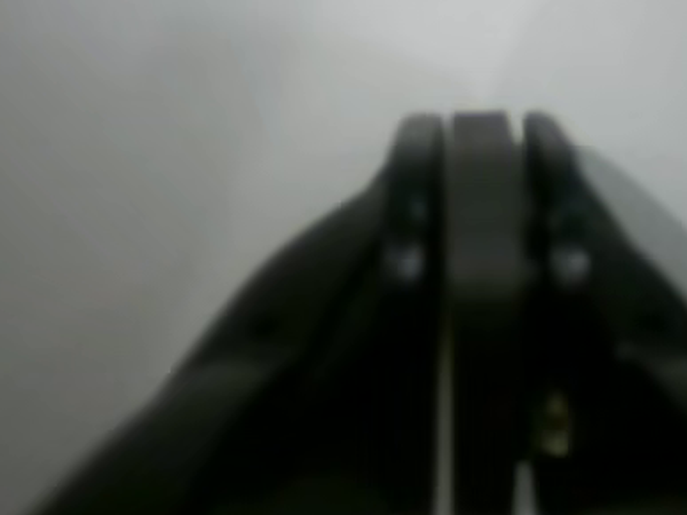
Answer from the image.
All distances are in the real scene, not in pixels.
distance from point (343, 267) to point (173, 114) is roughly five centimetres
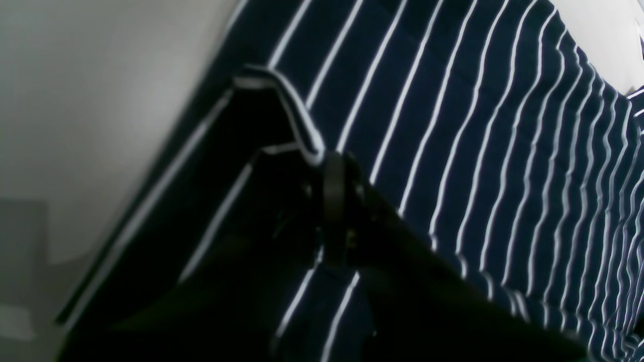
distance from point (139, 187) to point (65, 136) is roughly three centimetres
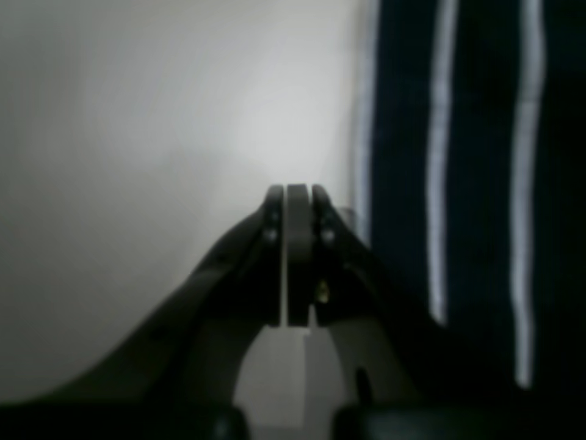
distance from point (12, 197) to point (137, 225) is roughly eight centimetres
